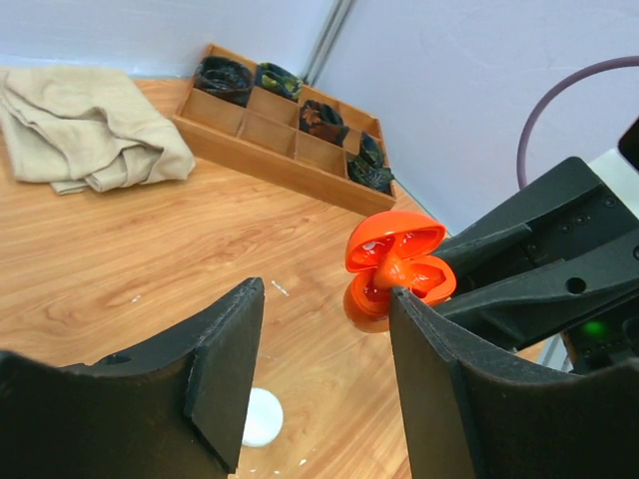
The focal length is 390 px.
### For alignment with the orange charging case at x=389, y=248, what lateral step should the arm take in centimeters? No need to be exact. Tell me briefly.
Something like 3 centimeters to the right.

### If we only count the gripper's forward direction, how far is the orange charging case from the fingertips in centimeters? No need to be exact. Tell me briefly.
That'd be 2 centimeters.

